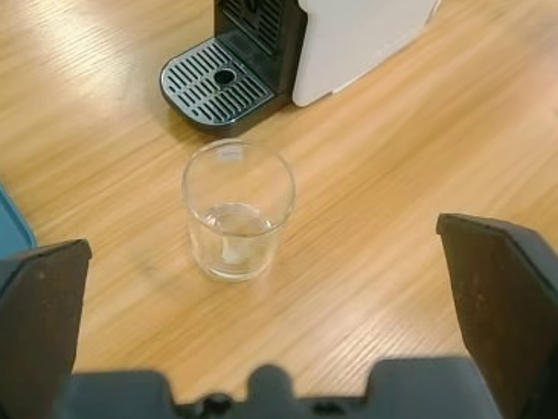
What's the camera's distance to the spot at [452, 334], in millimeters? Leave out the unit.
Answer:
345
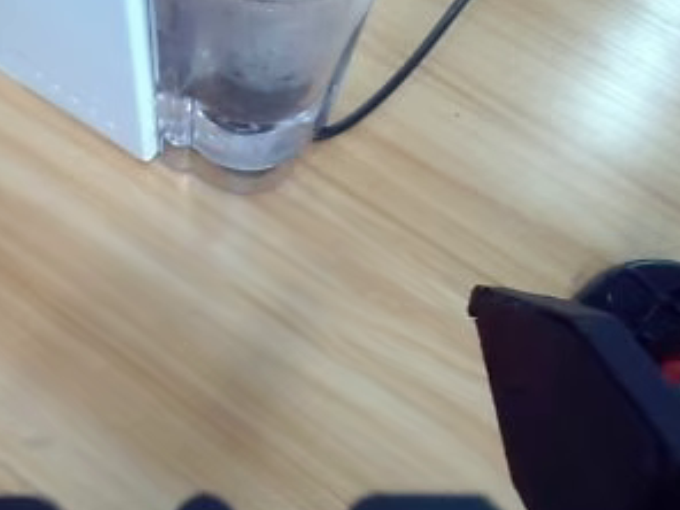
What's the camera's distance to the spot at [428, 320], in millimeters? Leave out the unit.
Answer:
367
